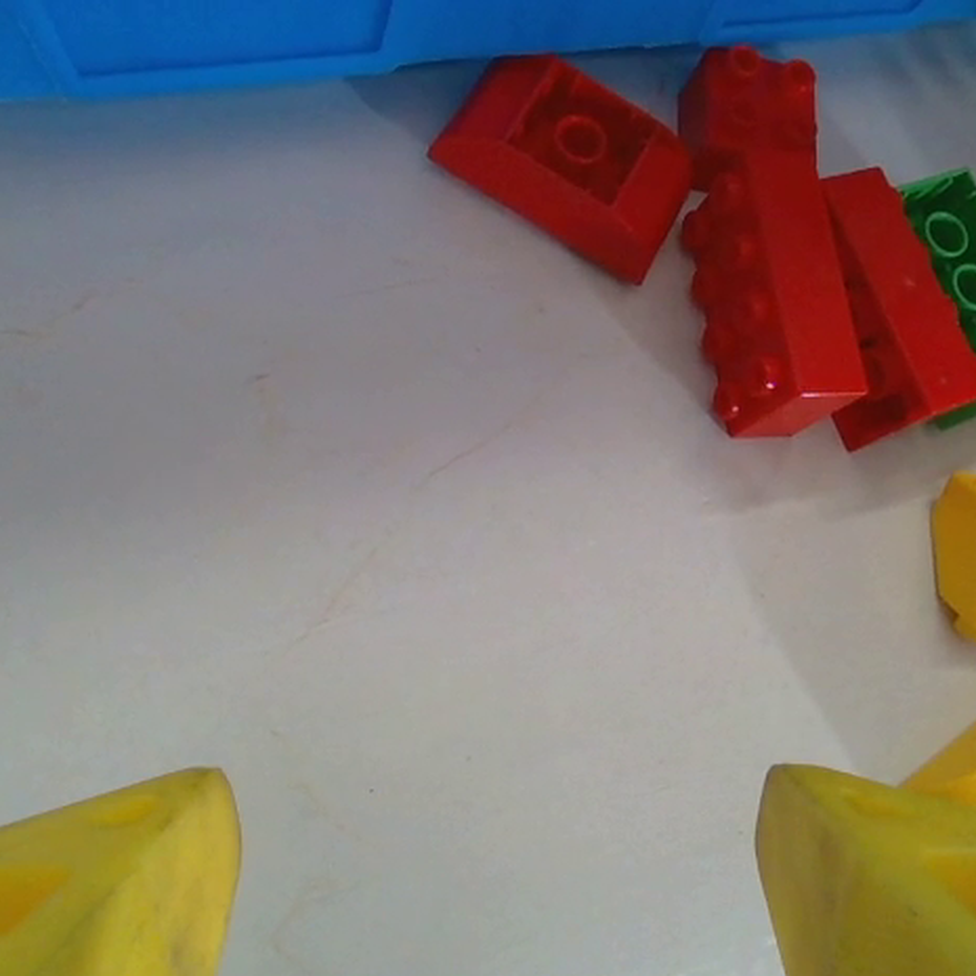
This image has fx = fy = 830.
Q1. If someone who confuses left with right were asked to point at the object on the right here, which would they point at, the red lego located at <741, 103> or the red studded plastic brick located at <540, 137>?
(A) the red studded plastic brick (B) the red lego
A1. (A) the red studded plastic brick

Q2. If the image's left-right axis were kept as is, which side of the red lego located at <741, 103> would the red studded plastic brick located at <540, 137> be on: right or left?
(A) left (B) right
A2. (A) left

